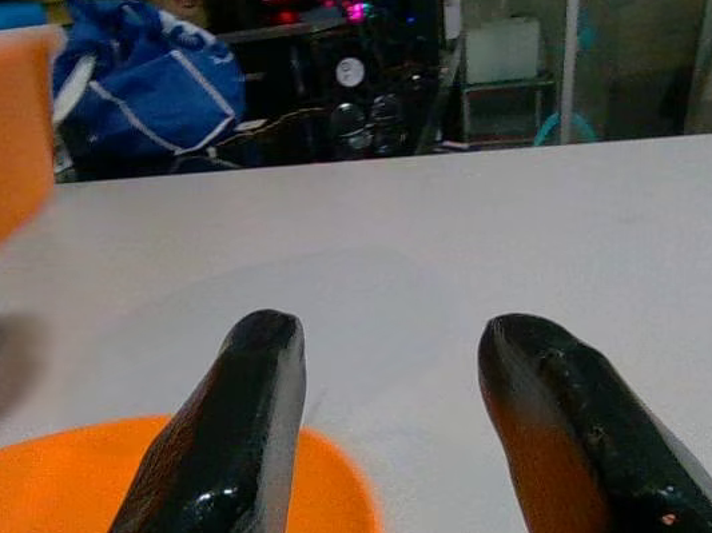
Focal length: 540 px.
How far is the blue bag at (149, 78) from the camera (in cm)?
78.4
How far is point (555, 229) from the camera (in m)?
0.389
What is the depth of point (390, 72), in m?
0.908
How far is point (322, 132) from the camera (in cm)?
89.7
